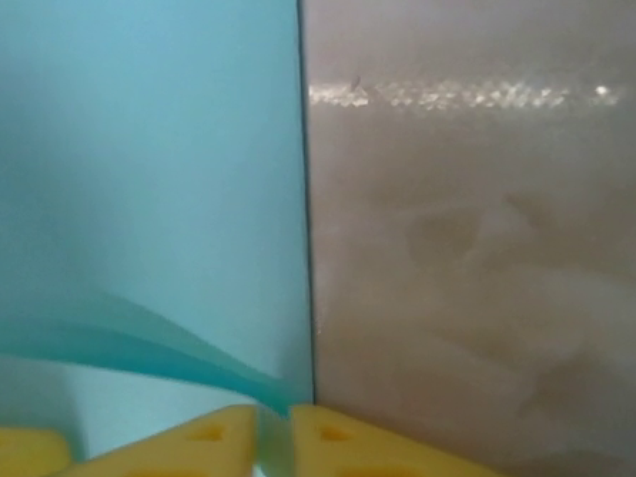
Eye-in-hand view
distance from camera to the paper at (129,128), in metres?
0.098 metres
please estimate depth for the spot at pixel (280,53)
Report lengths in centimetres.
8.1 centimetres
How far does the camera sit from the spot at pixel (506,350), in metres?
0.076 metres
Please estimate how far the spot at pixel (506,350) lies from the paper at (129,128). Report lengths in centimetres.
7.2 centimetres
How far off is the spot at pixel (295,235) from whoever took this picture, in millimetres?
88 millimetres
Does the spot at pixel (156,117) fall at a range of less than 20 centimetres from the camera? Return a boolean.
true
